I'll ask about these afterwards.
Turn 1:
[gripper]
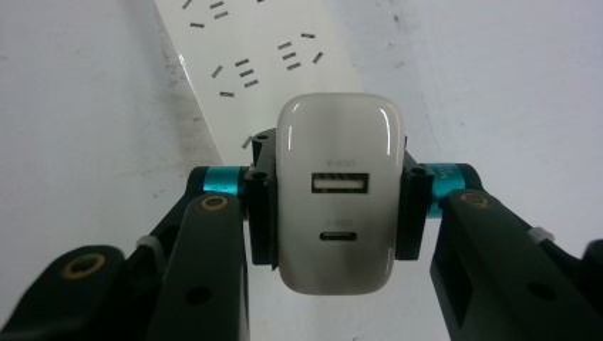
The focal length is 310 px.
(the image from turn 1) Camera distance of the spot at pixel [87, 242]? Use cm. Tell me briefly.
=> The camera is 18.4 centimeters from the spot at pixel [87, 242].
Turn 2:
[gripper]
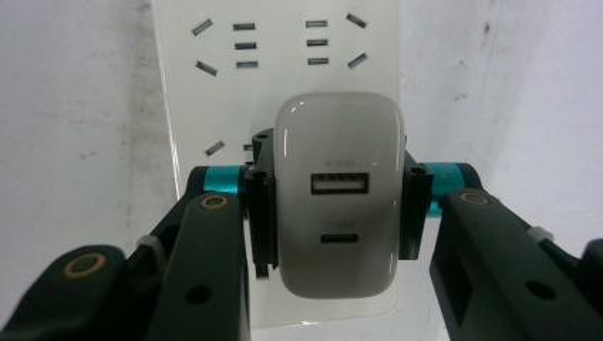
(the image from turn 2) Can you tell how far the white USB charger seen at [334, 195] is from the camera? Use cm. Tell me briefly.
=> Its depth is about 8.8 centimeters.
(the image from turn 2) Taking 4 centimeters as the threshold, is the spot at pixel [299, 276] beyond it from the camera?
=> Yes
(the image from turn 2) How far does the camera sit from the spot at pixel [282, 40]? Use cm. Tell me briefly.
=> Roughly 10.9 centimeters from the viewpoint.
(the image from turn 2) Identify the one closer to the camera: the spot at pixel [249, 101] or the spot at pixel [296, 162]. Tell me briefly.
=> The spot at pixel [296, 162], by the look of it.
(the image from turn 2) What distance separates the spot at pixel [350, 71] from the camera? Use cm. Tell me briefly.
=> It's 11.2 centimeters away.
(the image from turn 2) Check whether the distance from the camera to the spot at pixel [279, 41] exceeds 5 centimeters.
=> Yes
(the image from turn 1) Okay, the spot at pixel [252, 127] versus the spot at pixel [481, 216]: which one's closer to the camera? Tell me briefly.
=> It's the spot at pixel [481, 216].
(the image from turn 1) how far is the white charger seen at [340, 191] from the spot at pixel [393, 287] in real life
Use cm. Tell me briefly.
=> About 13.1 centimeters apart.
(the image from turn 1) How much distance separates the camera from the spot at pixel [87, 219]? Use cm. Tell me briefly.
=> Its depth is about 18.5 centimeters.
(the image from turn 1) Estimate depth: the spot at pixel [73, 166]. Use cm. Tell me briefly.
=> Estimated at 18.7 centimeters.
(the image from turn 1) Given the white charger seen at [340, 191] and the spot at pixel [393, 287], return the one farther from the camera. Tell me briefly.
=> The spot at pixel [393, 287] sits farther back.
